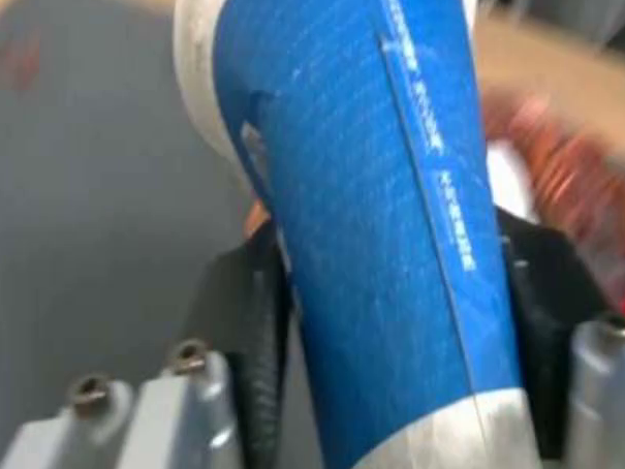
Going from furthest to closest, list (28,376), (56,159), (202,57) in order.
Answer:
(56,159) → (28,376) → (202,57)

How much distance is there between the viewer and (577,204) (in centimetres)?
30.6

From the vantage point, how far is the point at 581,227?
0.300 metres

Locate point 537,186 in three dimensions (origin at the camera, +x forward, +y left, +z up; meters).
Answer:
(0.313, -0.144, 0.023)

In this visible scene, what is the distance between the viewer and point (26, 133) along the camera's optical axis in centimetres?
26.3

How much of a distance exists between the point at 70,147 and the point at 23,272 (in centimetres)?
7.1

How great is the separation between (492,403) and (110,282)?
0.180m

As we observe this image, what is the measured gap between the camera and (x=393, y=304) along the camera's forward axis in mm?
89

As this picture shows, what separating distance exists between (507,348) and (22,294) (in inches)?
7.51

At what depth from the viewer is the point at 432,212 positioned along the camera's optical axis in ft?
0.291

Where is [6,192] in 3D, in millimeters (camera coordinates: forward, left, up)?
(235, 140, 15)

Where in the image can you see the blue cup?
(357, 167)

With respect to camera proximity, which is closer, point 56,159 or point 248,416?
point 248,416

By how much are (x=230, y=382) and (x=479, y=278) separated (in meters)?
0.046

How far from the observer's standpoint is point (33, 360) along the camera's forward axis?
0.625ft

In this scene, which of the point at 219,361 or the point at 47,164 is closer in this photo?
the point at 219,361

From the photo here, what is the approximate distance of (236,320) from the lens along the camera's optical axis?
0.094 metres

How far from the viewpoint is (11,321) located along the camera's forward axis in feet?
0.647
